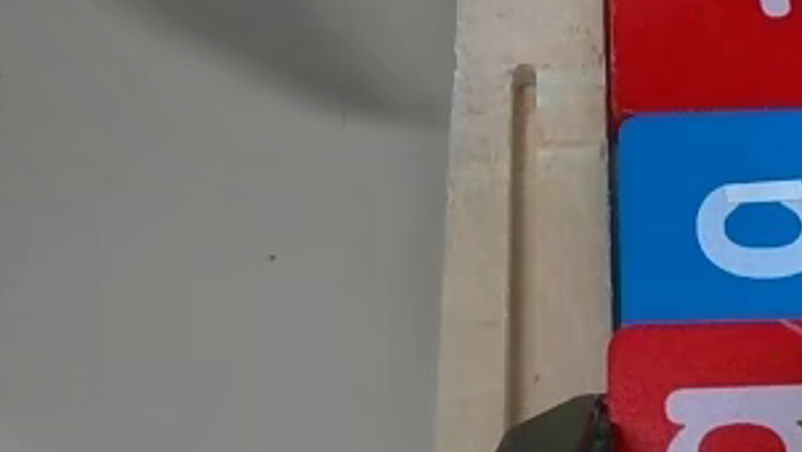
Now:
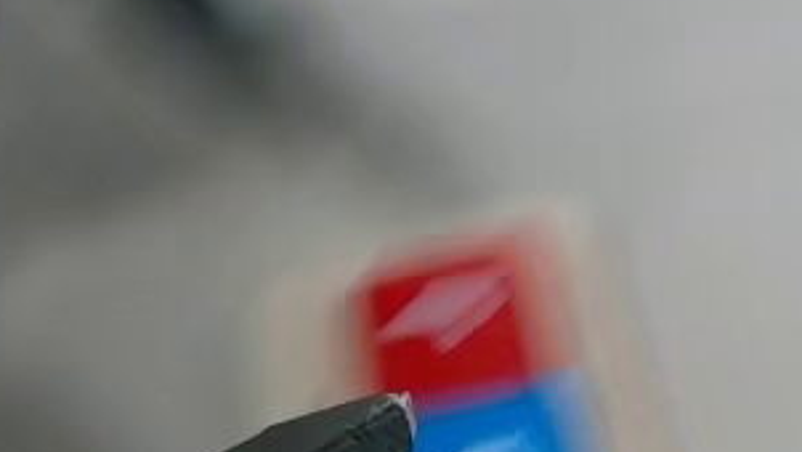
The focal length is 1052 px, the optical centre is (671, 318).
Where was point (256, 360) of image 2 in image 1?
out of view
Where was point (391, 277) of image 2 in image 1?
out of view
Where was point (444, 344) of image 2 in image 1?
[715, 29]
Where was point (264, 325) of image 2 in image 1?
out of view
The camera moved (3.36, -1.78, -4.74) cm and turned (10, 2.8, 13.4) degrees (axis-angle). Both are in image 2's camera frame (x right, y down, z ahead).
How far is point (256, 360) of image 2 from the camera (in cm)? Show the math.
Same point in image 1: out of view, so can't triangulate
Estimated depth ≈ 19.7 cm
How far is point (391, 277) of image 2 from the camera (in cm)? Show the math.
Same point in image 1: out of view, so can't triangulate
Estimated depth ≈ 20.0 cm
